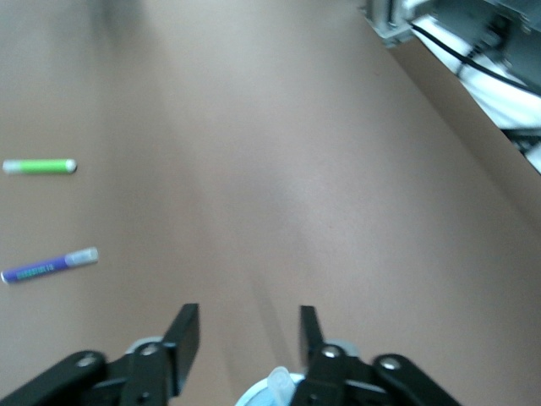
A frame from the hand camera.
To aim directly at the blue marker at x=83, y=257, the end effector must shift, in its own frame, down.
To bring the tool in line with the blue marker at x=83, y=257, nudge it left.
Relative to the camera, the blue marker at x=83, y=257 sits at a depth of 0.394 m.
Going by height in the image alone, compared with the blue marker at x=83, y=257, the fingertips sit lower.
